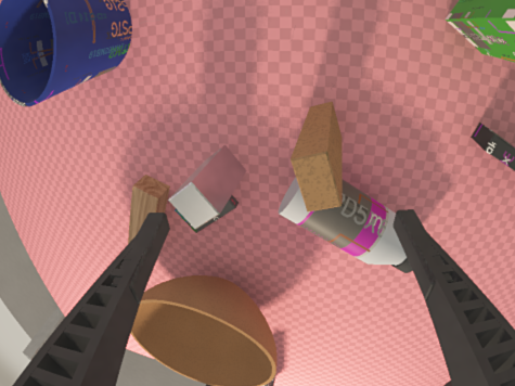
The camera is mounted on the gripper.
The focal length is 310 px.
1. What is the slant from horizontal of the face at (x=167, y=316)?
56°
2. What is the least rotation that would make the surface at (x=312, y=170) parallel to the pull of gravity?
90°
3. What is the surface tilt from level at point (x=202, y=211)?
0°
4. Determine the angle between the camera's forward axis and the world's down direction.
33°
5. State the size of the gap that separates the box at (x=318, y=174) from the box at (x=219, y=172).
7 centimeters
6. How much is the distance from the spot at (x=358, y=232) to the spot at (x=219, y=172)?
11 centimeters
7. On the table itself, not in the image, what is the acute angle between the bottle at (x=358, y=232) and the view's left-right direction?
28°
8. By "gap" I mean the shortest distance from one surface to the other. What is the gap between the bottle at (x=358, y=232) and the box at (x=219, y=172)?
4 centimeters
